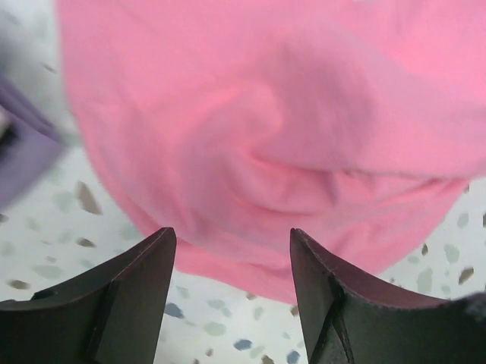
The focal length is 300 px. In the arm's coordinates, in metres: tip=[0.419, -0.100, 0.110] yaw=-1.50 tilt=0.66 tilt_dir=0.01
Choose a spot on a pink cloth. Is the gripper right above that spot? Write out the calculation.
Pink cloth: pixel (241, 121)
Going straight down, the gripper lands at: (230, 195)
Error right in the image ≈ 0.009 m
Error up in the image ≈ 0.057 m
Image right, in the arm's axes = (cos(yaw), sin(yaw)) = (cos(-1.50), sin(-1.50)) = (0.071, -0.997)
Image up, in the arm's axes = (-sin(yaw), cos(yaw)) = (0.997, 0.071)
Move = error right × image right + error up × image up = 0.009 × (0.071, -0.997) + 0.057 × (0.997, 0.071) = (0.057, -0.005) m
Target = tip + move = (0.419, -0.100) + (0.057, -0.005) = (0.476, -0.105) m
Length of the move = √(0.057² + (-0.005)²) = 0.057 m
Lined up (within 0.02 m)? 0.057 ≥ 0.02, so no
